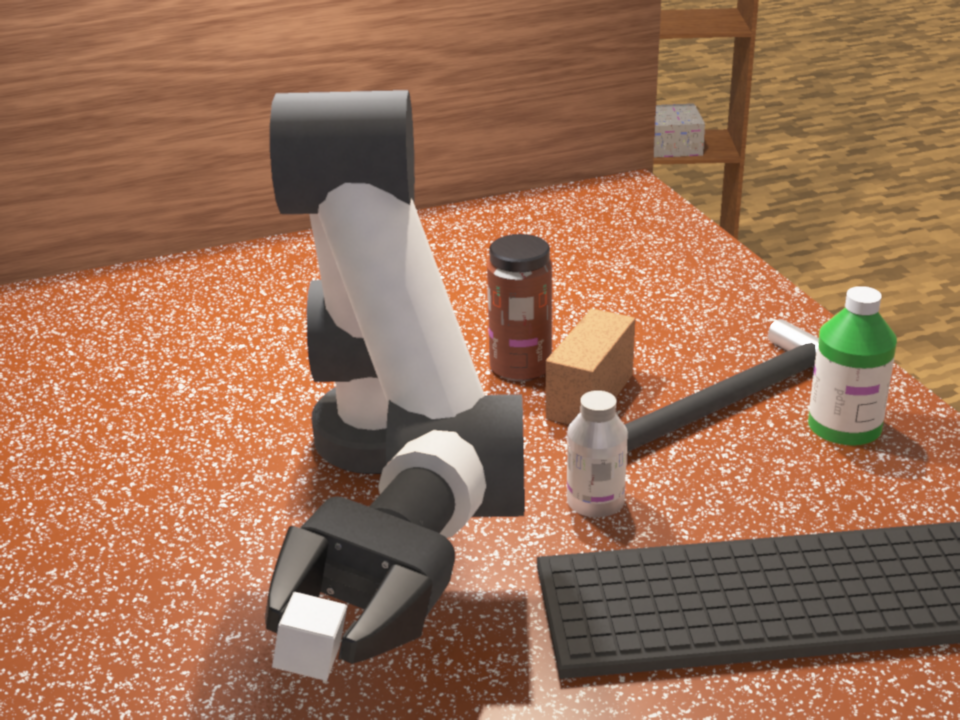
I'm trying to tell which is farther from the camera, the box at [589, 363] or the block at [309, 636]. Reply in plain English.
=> Of the box at [589, 363] and the block at [309, 636], the one with the larger depth is the box.
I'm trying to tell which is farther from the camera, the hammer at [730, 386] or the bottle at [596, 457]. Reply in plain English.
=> Of the hammer at [730, 386] and the bottle at [596, 457], the one with the larger depth is the hammer.
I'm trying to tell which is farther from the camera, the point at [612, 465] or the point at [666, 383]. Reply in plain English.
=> Of the point at [612, 465] and the point at [666, 383], the one with the larger depth is the point at [666, 383].
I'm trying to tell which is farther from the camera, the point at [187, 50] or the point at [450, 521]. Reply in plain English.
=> Of the point at [187, 50] and the point at [450, 521], the one with the larger depth is the point at [187, 50].
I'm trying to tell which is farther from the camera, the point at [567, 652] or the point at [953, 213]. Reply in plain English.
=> Of the point at [567, 652] and the point at [953, 213], the one with the larger depth is the point at [953, 213].
